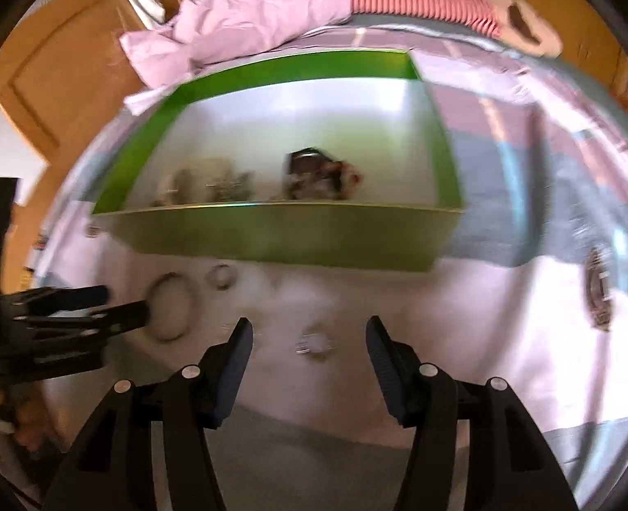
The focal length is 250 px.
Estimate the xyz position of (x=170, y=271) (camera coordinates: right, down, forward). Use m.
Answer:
(-0.124, 0.013, 0.194)

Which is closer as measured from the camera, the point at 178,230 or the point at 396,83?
the point at 178,230

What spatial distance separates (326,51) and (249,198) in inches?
6.74

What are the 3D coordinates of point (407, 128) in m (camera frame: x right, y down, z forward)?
(0.096, -0.129, 0.221)

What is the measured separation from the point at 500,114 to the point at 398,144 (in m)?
0.18

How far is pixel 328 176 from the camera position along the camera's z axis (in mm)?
183

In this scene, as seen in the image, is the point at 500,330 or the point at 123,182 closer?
the point at 500,330

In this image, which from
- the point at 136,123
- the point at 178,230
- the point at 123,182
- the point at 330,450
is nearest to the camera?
the point at 330,450

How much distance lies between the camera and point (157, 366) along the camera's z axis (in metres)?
0.16

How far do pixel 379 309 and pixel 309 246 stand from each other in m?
0.06

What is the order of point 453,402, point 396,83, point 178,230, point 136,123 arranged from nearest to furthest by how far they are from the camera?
point 453,402
point 178,230
point 396,83
point 136,123

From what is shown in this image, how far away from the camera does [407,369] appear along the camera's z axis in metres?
0.08

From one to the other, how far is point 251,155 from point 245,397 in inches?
8.55

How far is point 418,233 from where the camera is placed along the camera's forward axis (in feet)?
0.38

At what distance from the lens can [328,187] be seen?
0.19 m

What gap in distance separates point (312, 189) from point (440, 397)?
0.16 meters

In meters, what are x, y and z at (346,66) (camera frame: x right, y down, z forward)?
(0.034, -0.195, 0.205)

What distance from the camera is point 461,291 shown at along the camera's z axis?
5.81 inches

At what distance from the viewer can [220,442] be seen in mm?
128

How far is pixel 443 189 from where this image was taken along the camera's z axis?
12.6cm

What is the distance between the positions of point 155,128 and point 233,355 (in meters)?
0.27

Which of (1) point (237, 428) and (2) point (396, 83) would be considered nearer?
(1) point (237, 428)

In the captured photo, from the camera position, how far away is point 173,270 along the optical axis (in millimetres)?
194
